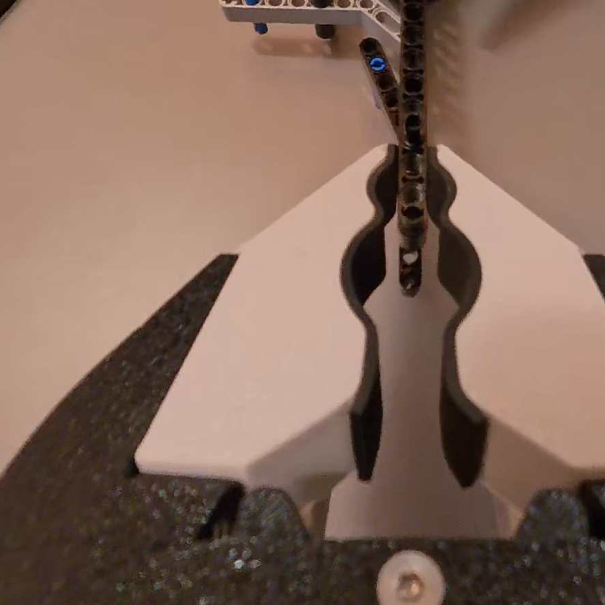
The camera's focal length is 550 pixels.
Prompt: How far from point (410,568) is point (320,535)?
(A) 314 millimetres
(B) 69 millimetres
(C) 147 millimetres
Response: (C)

Prompt: I'd like the distance from the camera to point (26,72).
(A) 145 millimetres
(B) 223 millimetres
Response: (B)

Prompt: I want to know how far point (196,364) is from the camera.
(A) 47 millimetres
(B) 83 millimetres
Response: (B)

Prompt: Could you figure out which of point (501,472) and point (150,12) is farther away?
(A) point (150,12)
(B) point (501,472)
Response: (A)

Prompt: How far does the camera sit from point (206,81)?
(A) 336 millimetres
(B) 215 millimetres
Response: (B)

Prompt: How far does point (150,12) sit from point (501,472)?
(A) 220 millimetres
(B) 450 millimetres
Response: (A)

Prompt: When you look at this photo, can you tell me which of the two, point (320,535) or point (410,568), is positioned farther away from the camera that took it?
(A) point (320,535)
(B) point (410,568)
Response: (A)

Prompt: Between point (26,72) and point (196,364), how far is it?
(A) 98 millimetres
(B) 192 millimetres
(C) 375 millimetres
(D) 50 millimetres
Response: (B)

